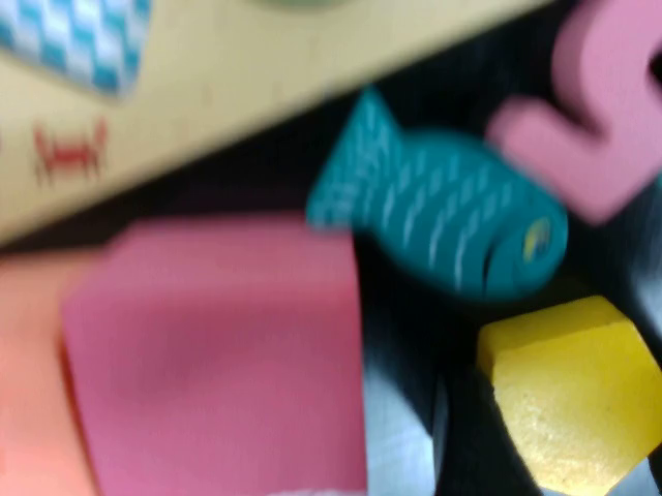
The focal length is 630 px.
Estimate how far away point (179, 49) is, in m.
0.102
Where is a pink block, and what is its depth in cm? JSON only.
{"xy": [217, 350], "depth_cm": 8.1}
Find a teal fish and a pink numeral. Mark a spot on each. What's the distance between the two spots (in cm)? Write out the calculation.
Teal fish: pixel (446, 222), depth ≈ 10.0 cm
Pink numeral: pixel (601, 125), depth ≈ 10.1 cm
Offset across the image ≈ 2.9 cm
Depth offset = 10.1 − 10.0 = 0.1 cm
Distance = √(offset across the image² + depth offset²) = √(2.9² + 0.1²) = 2.9 cm
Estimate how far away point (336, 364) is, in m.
0.083
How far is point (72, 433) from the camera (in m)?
0.086
